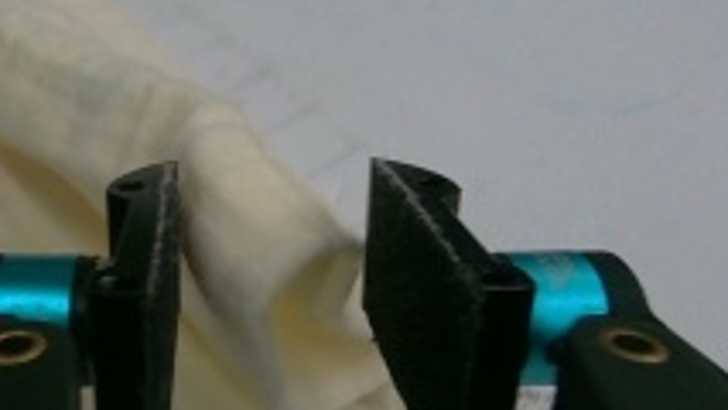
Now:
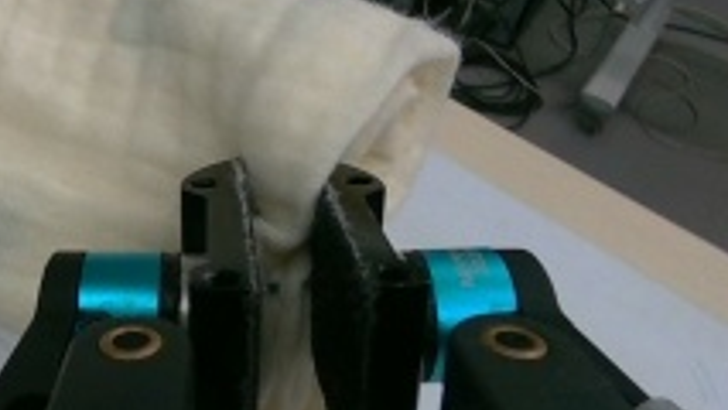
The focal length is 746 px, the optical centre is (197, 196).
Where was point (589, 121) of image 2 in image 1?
hidden
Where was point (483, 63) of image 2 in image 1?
out of view
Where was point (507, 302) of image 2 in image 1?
on the gripper
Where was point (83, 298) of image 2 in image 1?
on the gripper
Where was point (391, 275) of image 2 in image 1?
on the gripper
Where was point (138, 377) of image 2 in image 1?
on the gripper
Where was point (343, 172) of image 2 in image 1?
on the gripper
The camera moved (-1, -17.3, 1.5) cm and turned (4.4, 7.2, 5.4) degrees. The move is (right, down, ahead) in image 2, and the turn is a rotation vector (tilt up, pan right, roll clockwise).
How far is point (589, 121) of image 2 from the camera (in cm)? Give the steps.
Same point in image 1: hidden, so can't triangulate
Depth ≈ 147.8 cm
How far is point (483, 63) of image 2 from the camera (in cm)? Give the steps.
Same point in image 1: out of view, so can't triangulate
Depth ≈ 162.4 cm
